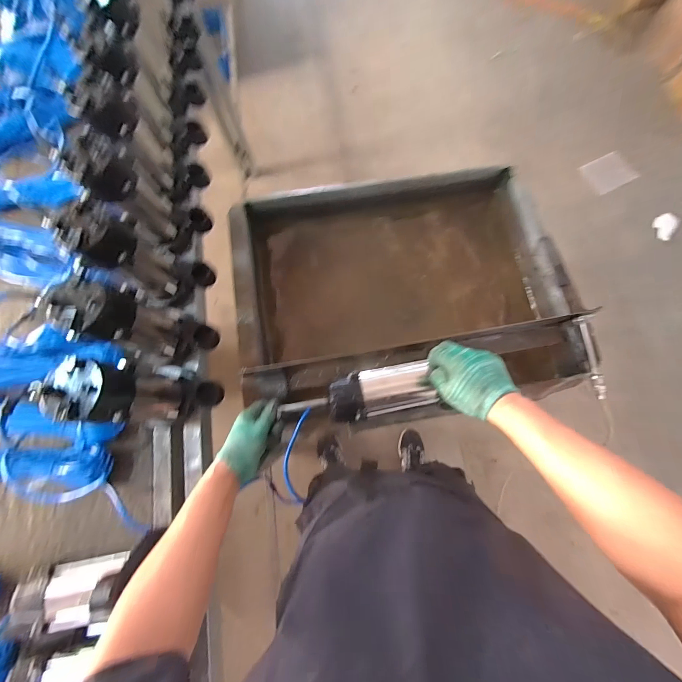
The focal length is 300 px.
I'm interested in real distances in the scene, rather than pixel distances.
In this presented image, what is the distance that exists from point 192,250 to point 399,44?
2313mm

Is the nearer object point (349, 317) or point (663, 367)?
point (349, 317)

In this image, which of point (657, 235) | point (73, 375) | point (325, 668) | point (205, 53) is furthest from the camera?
point (657, 235)

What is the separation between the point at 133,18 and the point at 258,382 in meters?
0.823

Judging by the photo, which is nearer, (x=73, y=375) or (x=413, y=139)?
(x=73, y=375)

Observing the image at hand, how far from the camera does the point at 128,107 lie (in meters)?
0.562

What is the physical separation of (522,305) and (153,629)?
3.207 ft

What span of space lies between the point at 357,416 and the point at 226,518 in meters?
0.253

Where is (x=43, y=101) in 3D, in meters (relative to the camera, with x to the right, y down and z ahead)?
(-0.753, -0.606, 0.771)

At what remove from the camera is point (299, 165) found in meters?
1.759

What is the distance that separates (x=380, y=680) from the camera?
0.586 ft

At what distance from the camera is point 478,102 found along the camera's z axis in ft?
6.161

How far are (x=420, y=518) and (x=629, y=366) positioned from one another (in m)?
1.916

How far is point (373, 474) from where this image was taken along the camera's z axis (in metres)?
0.532

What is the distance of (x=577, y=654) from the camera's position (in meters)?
0.177

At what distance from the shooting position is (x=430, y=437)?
1.503 m

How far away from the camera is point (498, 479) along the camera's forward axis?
4.232 feet

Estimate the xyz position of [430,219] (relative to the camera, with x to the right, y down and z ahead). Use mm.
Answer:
(245, -333, 834)

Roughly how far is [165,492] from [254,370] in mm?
295

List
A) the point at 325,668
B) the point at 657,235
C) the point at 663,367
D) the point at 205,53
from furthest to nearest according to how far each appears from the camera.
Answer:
the point at 657,235
the point at 663,367
the point at 205,53
the point at 325,668

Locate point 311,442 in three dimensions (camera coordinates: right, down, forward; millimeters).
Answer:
(-130, 446, 1339)

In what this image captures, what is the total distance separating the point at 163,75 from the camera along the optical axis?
0.773 metres
